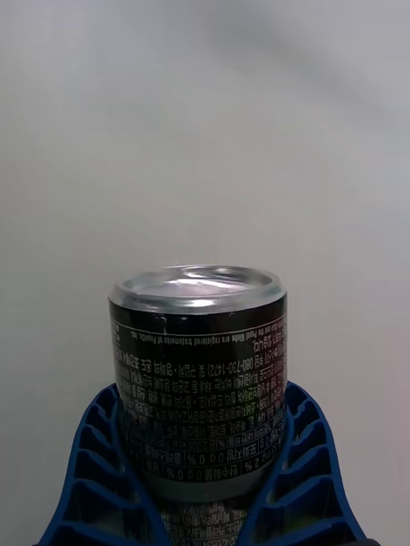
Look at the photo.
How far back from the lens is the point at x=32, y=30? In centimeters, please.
The camera is 19.7 cm from the point at x=32, y=30.

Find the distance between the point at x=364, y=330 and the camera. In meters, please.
About 0.229 m.

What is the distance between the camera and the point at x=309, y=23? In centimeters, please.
Estimated at 30.1 cm.

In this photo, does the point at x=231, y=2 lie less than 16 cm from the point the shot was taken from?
no

